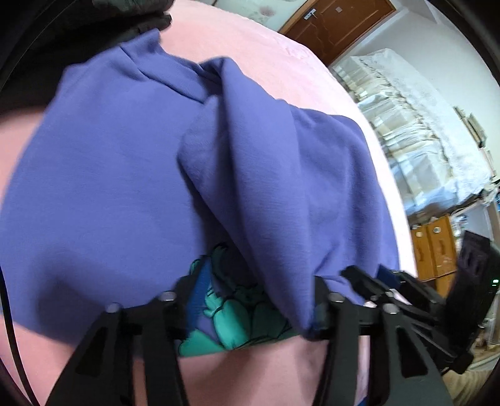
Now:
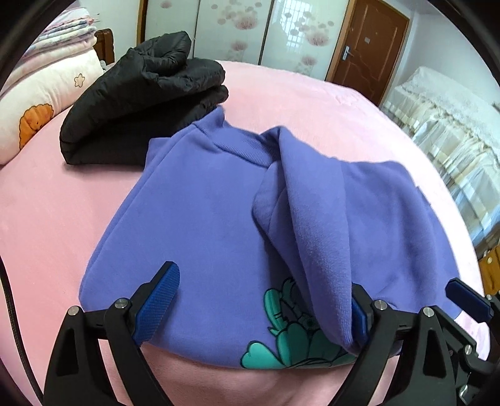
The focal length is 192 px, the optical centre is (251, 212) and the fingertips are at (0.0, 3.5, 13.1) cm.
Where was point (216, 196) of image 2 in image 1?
[135, 135]
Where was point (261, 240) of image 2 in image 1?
[188, 193]
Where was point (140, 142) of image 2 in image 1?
[50, 73]
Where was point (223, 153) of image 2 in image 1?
[149, 82]
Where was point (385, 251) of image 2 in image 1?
[333, 211]
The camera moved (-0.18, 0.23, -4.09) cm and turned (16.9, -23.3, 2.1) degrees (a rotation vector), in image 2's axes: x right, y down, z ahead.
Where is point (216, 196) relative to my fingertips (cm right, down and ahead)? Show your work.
In image 1: (135, 135)
Lens distortion: too large to triangulate
Depth ≈ 18.4 cm
Right of the camera = (x - centre x) · depth / focal length = (216 - 251) · 18.4 / 192 = -3.4 cm
Down from the camera = (y - centre y) · depth / focal length = (196 - 212) · 18.4 / 192 = -1.5 cm
Offset = (right, down, depth) - fingertips = (-3.4, -1.5, 18.4) - (0.0, 3.5, 13.1) = (-3.4, -5.0, 5.3) cm
Between the fingers? no
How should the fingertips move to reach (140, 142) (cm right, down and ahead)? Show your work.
In image 1: (50, 73)
Lens distortion: too large to triangulate
Depth ≈ 21.2 cm
Right of the camera ≈ -14.8 cm
Down from the camera ≈ -9.3 cm
Offset = (right, down, depth) - fingertips = (-14.8, -9.3, 21.2) - (0.0, 3.5, 13.1) = (-14.8, -12.8, 8.1) cm
Between the fingers? no
